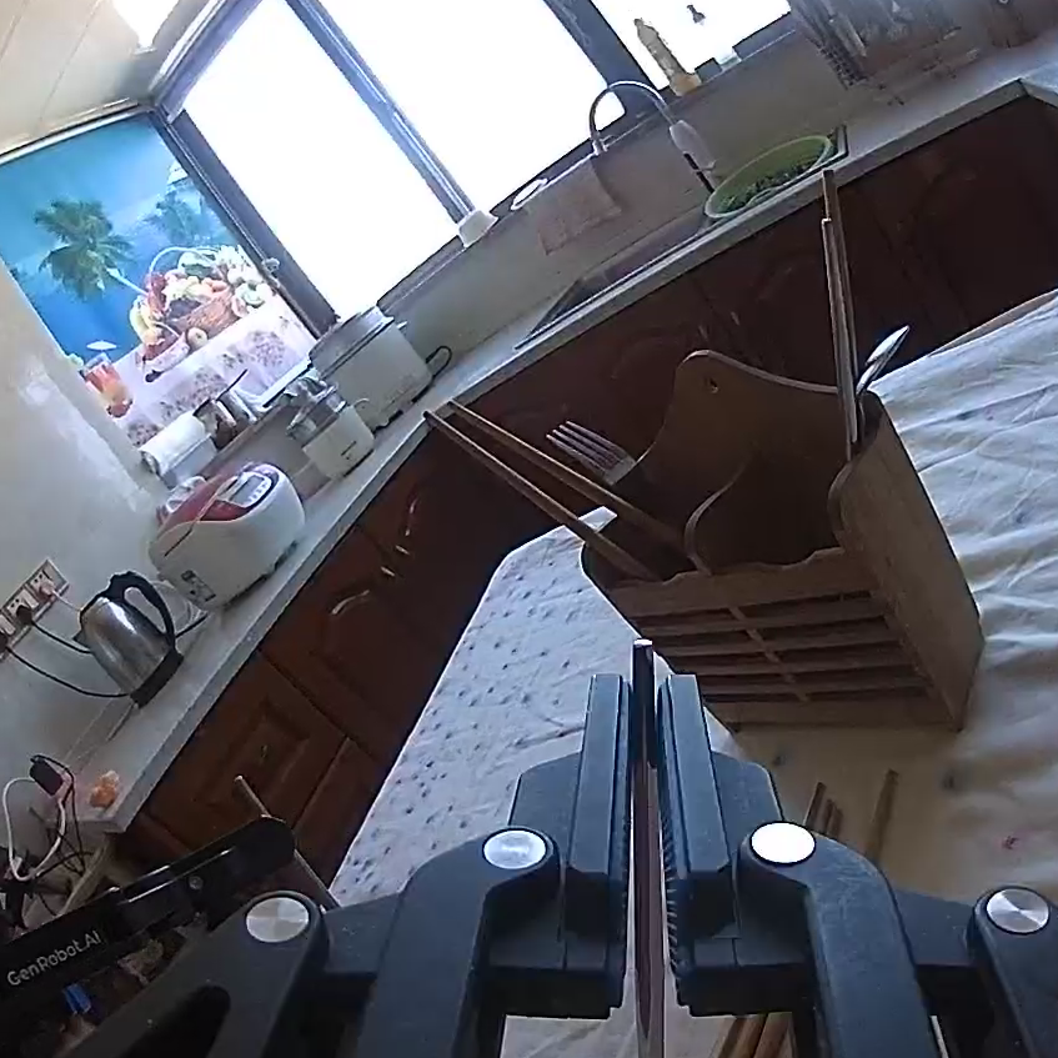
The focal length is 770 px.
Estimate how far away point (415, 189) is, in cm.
218.9
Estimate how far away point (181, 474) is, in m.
1.71
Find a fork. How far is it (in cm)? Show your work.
Pixel: (578, 444)
Opposite edges: (557, 426), (626, 475)
Size in the image = √((626 - 557)² + (475 - 426)²) = 85 px
Physical size ≈ 4.5 cm
Depth = focal length × physical size / size in the image = 770 × 4.5 / 85 = 40.8 cm
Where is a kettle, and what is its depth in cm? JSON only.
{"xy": [128, 646], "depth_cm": 126.2}
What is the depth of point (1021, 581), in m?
0.36
